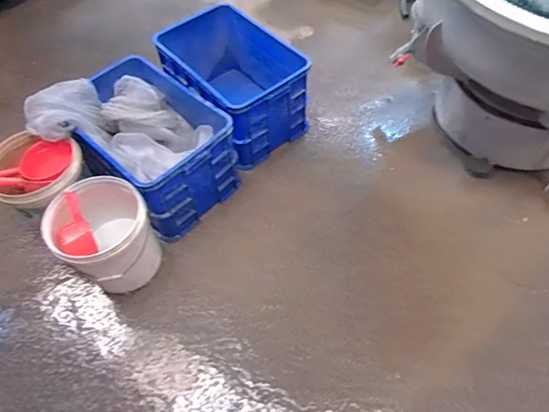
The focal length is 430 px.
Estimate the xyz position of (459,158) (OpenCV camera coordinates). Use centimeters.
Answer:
(86.9, -22.6, 198.0)

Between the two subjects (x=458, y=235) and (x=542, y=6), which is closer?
(x=542, y=6)

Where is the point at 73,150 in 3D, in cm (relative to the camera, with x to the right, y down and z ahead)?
(-73.3, -20.5, 159.0)

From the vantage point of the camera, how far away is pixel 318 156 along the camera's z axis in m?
2.022

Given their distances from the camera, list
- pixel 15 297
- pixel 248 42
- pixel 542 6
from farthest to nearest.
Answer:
pixel 248 42 → pixel 15 297 → pixel 542 6

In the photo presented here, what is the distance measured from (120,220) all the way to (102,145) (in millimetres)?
293

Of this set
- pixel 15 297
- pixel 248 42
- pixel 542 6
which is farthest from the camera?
pixel 248 42

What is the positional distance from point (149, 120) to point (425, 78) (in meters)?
1.509

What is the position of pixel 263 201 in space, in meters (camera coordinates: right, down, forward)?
(-0.047, -0.022, 1.873)

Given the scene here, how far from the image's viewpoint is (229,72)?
2.314m

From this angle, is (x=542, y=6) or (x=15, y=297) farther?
(x=15, y=297)

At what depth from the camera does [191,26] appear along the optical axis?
206.9 cm

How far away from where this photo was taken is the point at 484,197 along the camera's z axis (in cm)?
185.3

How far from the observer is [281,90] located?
5.702 ft

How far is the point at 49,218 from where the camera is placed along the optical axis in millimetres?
1403

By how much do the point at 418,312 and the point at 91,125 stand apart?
4.606 ft

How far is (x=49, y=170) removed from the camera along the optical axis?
5.373 feet

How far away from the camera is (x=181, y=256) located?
173.0 centimetres

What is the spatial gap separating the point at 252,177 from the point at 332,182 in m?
0.363

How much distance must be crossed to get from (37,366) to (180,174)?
819 mm

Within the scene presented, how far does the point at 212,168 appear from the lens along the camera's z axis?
166.4 cm

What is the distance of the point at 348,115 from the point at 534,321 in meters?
1.200
